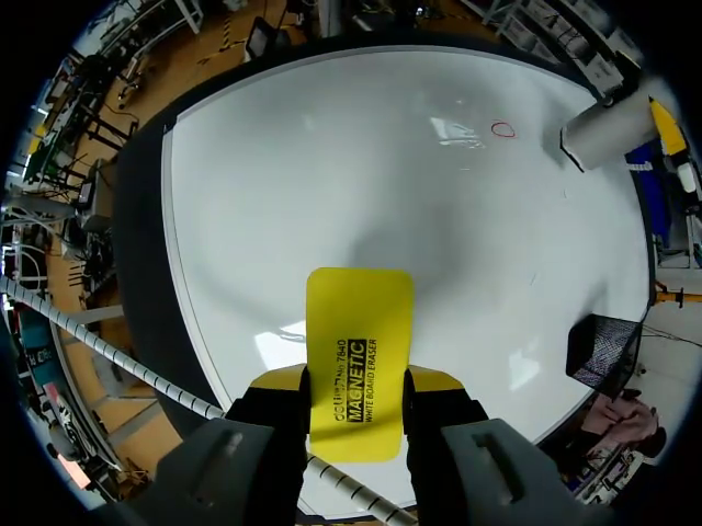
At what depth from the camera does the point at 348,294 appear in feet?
0.311

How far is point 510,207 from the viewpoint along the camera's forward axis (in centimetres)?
18.7

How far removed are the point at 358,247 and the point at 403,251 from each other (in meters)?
0.036

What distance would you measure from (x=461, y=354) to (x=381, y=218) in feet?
0.462

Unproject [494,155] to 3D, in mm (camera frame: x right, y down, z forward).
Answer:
(141, -117, 187)

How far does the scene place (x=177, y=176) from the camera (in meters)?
0.177

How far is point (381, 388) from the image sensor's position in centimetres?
8.9

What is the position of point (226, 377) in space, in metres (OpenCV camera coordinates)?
(-0.125, 0.105, 0.179)

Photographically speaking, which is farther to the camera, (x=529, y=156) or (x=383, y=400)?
(x=529, y=156)

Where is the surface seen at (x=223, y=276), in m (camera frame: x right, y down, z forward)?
(-0.117, 0.007, 0.179)

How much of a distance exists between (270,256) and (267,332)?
0.064 m

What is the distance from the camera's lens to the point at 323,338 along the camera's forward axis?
93 mm

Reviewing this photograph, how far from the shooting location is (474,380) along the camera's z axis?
0.186 metres

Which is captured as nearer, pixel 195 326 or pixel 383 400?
pixel 383 400

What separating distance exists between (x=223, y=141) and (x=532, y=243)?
33.2 centimetres

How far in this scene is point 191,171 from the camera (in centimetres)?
17.8

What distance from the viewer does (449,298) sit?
0.185 metres

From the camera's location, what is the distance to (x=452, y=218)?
185mm

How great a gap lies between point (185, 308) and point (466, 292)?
263 mm

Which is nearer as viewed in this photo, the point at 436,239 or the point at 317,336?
the point at 317,336

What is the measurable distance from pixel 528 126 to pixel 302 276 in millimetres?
318
